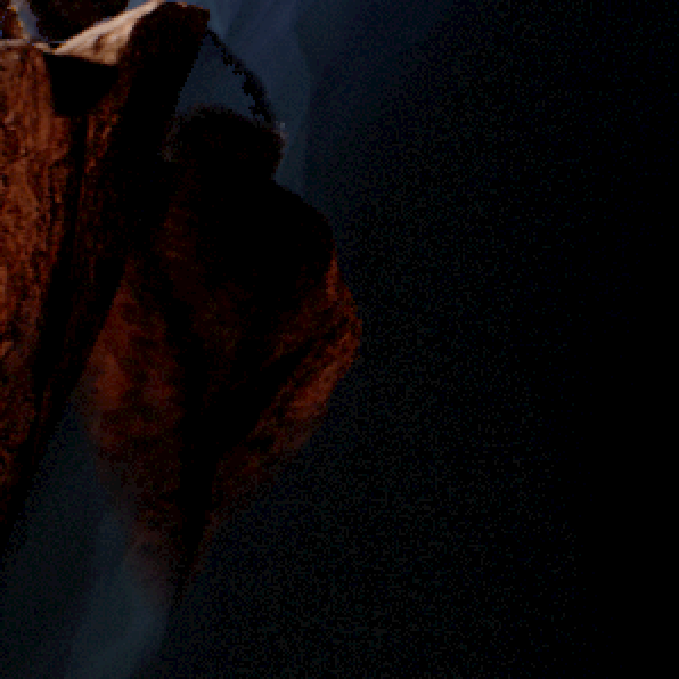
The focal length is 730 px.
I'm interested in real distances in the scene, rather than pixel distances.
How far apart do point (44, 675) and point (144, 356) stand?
19.2ft

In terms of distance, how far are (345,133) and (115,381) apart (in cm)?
747

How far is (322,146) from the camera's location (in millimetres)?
13902

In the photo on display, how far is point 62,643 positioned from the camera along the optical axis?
48.7 ft

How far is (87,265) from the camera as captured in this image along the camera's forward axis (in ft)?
56.5

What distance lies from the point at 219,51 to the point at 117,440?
392 inches

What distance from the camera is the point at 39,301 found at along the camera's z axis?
16.3 metres

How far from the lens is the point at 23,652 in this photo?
15.7 meters

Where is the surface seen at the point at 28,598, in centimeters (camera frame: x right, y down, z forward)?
(-602, 490, 1624)

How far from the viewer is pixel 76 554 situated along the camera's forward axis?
610 inches

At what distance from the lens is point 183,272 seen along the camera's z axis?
52.9 ft

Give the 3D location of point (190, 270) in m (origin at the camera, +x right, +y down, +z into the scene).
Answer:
(-3.12, -1.59, 15.97)

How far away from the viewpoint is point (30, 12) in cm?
3376

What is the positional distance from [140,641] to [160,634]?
0.54m

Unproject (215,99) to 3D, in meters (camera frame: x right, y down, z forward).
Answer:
(-3.06, -6.03, 17.81)

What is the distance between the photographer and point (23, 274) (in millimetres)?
15664
